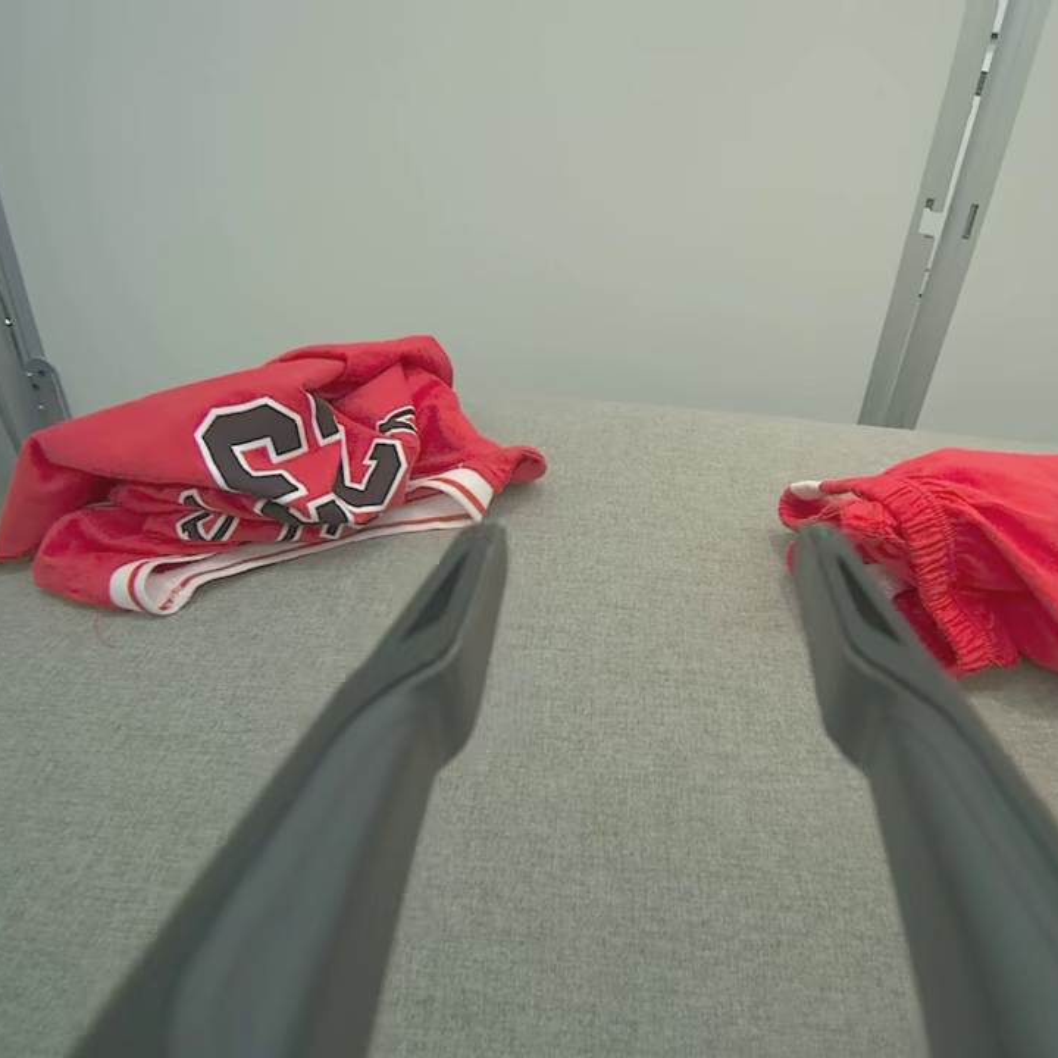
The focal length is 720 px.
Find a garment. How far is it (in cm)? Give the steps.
Location: (291, 457)
Endpoints: (229, 376), (284, 560)
Apparent span = sqrt((284 - 229)**2 + (560 - 376)**2) = 192 px
Actual span ~ 8.6 cm
Distance = focal length * actual span / apparent span = 720 * 8.6 / 192 = 32.2 cm
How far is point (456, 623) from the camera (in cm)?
8.3
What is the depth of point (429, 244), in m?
0.772
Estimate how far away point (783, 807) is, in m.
0.247
